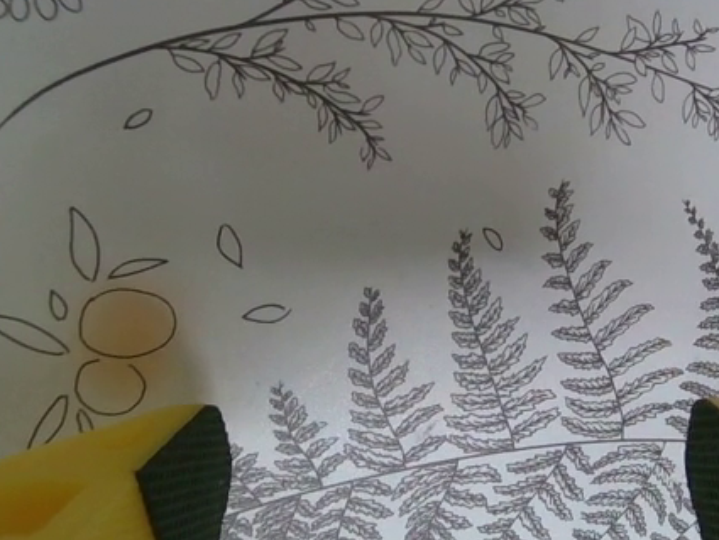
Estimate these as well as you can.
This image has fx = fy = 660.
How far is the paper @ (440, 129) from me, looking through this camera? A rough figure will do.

roughly 11 cm

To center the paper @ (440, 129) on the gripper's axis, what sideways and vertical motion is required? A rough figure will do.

left: 0 cm and up: 3 cm

